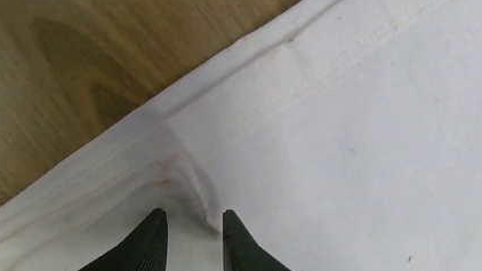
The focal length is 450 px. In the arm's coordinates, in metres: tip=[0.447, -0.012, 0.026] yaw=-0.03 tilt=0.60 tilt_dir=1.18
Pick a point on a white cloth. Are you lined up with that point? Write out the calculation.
White cloth: at (384, 132)
Going straight down, the gripper lands at: (186, 211)
Offset right in the picture ≈ 0.072 m
Offset up in the picture ≈ 0.025 m
Picture right, in the arm's axes = (cos(yaw), sin(yaw)) = (cos(-0.03), sin(-0.03)) = (1.000, -0.030)
Picture up, in the arm's axes = (-sin(yaw), cos(yaw)) = (0.030, 1.000)
Move = offset right * picture right + offset up * picture up = 0.072 * (1.000, -0.030) + 0.025 * (0.030, 1.000) = (0.073, 0.023) m
Goal = tip + move = (0.447, -0.012) + (0.073, 0.023) = (0.520, 0.011) m
Distance to move = sqrt(0.073^2 + 0.023^2) = 0.077 m
Lined up (within 0.02 m)? 0.077 >= 0.02, so no
